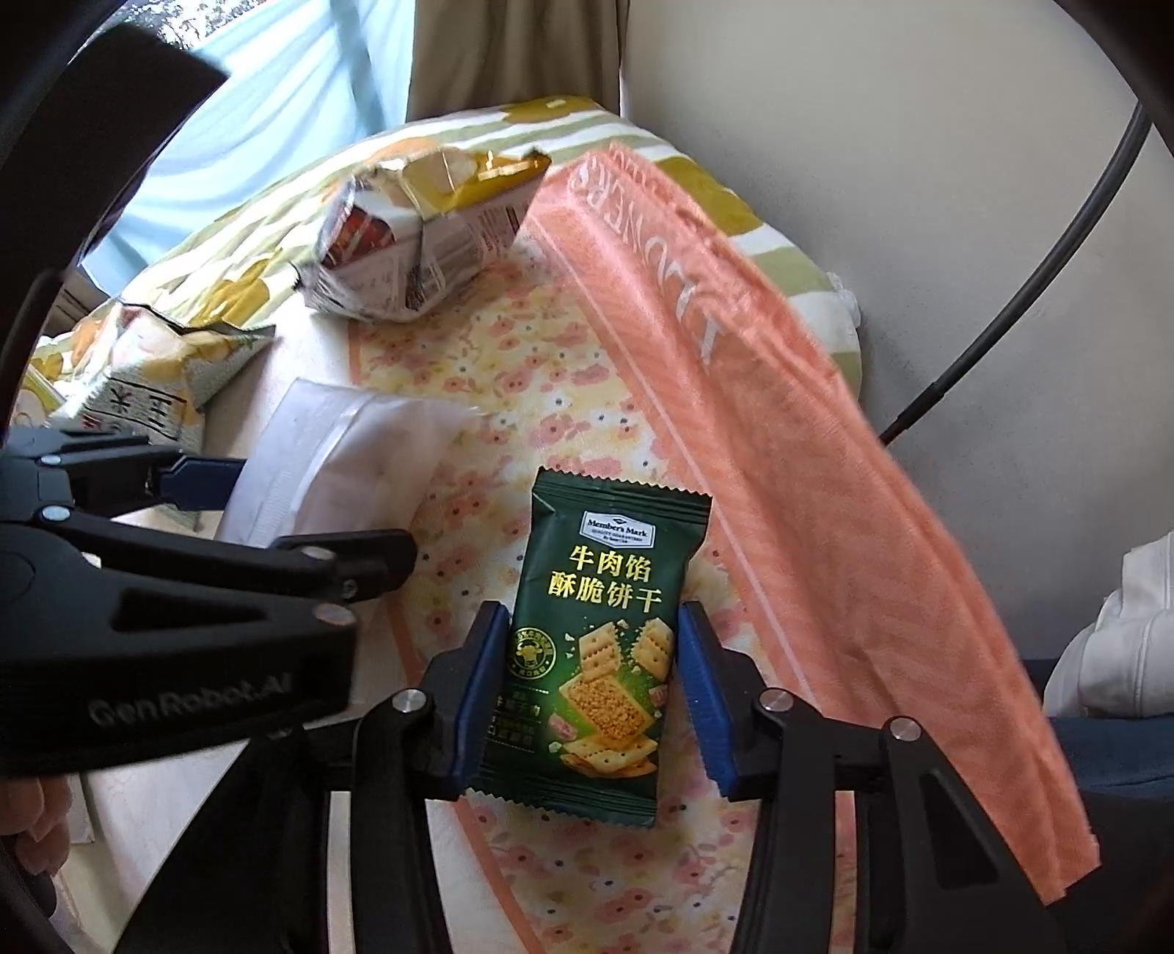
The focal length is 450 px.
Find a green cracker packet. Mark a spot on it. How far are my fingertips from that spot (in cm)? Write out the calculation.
Where the fingertips would meet: at (589, 623), depth ≈ 12.9 cm
Green cracker packet: at (585, 693), depth ≈ 10.5 cm
Ahead = object depth − fingertip depth = 10.5 − 12.9 = -2.4 cm
Right of the fingertips ≈ -0.1 cm
Down from the fingertips ≈ 1.2 cm
Total distance = √(ahead² + right² + down²) = √((-2.4)² + (-0.1)² + 1.2²) = 2.7 cm
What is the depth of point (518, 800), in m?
0.093
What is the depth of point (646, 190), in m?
0.167
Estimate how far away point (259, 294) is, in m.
0.455
